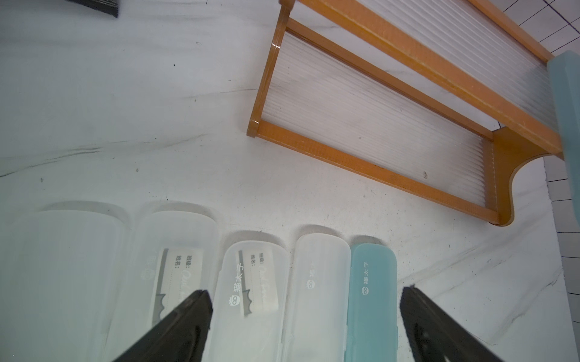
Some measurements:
### Estimate depth: point [202, 53].
(A) 17in
(B) 4in
(C) 10in
(D) 6in
C

### What's the z-distance of point [205, 270] from the camera?
(A) 18in
(B) 4in
(C) 9in
(D) 2in
C

### Depth of point [140, 69] from the viewer?
(A) 2in
(B) 4in
(C) 9in
(D) 20in
C

### Point [405, 91] is how far from the camera?
(A) 14in
(B) 22in
(C) 6in
(D) 10in
A

### Point [414, 145] is less than 30in from camera, true?
(A) No
(B) Yes
B

### Using depth, how far is point [405, 91] from point [414, 145]?
(A) 3in
(B) 4in
(C) 2in
(D) 1in
B

### Give the depth of point [185, 294] relative to the camera.
(A) 8in
(B) 4in
A

### How far from the camera would you say point [304, 254] is?
(A) 4in
(B) 21in
(C) 10in
C

